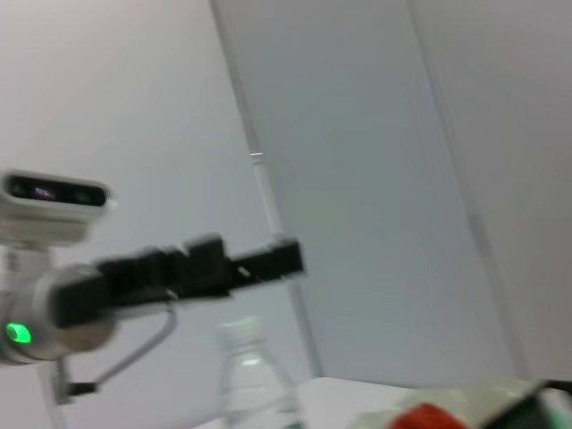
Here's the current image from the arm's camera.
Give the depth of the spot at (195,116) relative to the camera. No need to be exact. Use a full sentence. The camera depth at the spot at (195,116) is 893 mm.
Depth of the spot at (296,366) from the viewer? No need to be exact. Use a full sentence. Looking through the camera, the spot at (296,366) is about 904 mm away.
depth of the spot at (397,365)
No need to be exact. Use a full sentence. The camera is separated from the spot at (397,365) by 757 mm.
